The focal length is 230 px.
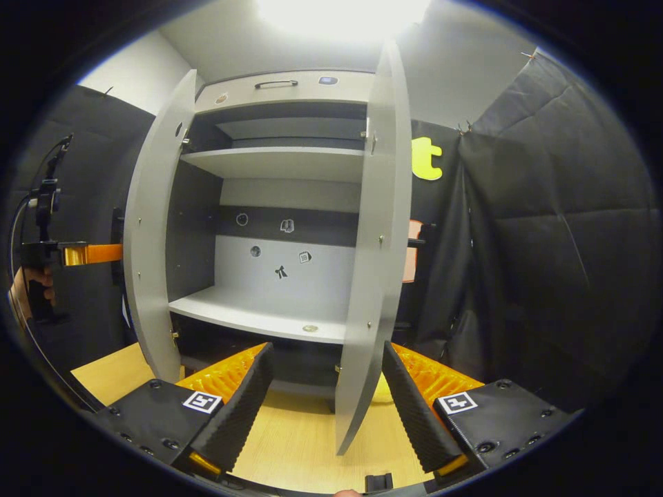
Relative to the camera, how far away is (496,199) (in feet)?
2.184

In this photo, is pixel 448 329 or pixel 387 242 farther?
pixel 448 329

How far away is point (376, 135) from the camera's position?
0.269m

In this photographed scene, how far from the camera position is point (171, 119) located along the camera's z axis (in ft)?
1.091

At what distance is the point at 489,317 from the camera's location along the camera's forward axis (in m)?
0.733

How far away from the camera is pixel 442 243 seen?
101.2 centimetres

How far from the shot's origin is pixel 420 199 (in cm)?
100.2

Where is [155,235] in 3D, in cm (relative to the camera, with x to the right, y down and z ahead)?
(-41.0, -3.7, 39.6)

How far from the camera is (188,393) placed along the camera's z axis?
2.42 inches

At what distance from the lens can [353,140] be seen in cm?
67.5

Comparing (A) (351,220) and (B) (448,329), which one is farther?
(B) (448,329)

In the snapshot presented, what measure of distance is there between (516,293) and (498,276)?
150 mm

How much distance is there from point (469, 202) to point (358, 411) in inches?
43.44

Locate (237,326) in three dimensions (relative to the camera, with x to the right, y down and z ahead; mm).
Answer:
(-223, 211, 464)

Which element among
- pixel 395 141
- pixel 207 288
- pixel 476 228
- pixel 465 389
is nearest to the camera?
pixel 465 389

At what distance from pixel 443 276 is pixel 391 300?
39.27 inches

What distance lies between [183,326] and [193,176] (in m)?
0.489
